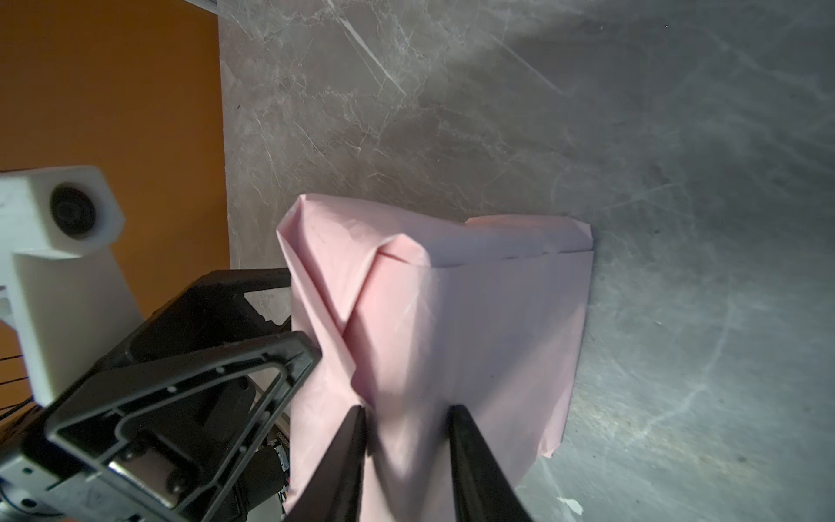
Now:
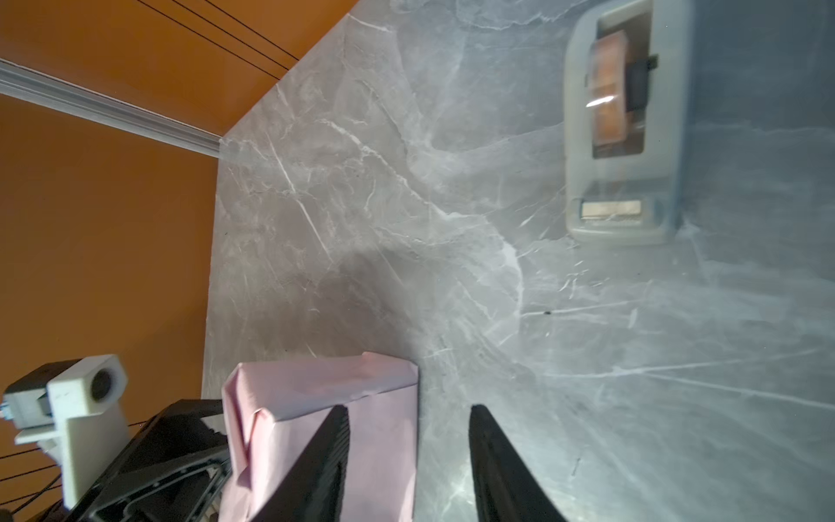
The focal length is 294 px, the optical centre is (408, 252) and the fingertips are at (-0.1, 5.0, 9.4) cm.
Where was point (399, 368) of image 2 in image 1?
[562, 225]
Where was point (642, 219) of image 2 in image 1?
out of view
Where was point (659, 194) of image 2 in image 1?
out of view
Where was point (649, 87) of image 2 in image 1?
out of view
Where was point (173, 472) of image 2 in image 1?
[203, 369]
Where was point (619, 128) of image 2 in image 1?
out of view
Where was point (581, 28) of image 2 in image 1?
out of view
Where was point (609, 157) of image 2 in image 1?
out of view
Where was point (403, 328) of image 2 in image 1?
[557, 167]
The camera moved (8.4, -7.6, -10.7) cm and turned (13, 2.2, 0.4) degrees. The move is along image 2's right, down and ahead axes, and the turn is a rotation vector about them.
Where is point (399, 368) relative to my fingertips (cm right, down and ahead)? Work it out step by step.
In image 1: (562, 225)
Lens distortion: small
Corrected for the turn = (562, 225) rotated by (-13, -2.2, -0.4) degrees = (549, 291)
Parallax in x = 549 - 399 = 150 px
Pixels from centre = 549 - 408 = 141 px
Depth = (focal length * move right - pixels from centre * move ahead) / parallax = (294 * 8.4 - 141 * (-10.7)) / 150 = (2469.6 - (-1508.7)) / 150 = 3978.3 / 150 = 26.5 cm
Right of the camera ~ -0.8 cm
Down from the camera ~ 9.8 cm
From the fingertips = (right, down, depth) - fingertips = (-0.8, 9.8, 26.5) - (-0.1, 5.0, 9.4) = (-0.7, 4.8, 17.1) cm
Would closing now pinch that exact spot? no
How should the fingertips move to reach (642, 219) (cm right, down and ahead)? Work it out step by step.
In image 1: out of view, so can't triangulate
Estimated depth ~ 14.1 cm
Right of the camera = (x - centre x) * depth / focal length = (642 - 408) * 14.1 / 294 = 11.2 cm
Down from the camera = (y - centre y) * depth / focal length = (219 - 252) * 14.1 / 294 = -1.6 cm
From the fingertips = (right, down, depth) - fingertips = (11.2, -1.6, 14.1) - (-0.1, 5.0, 9.4) = (11.3, -6.6, 4.7) cm
Would closing now pinch that exact spot? no
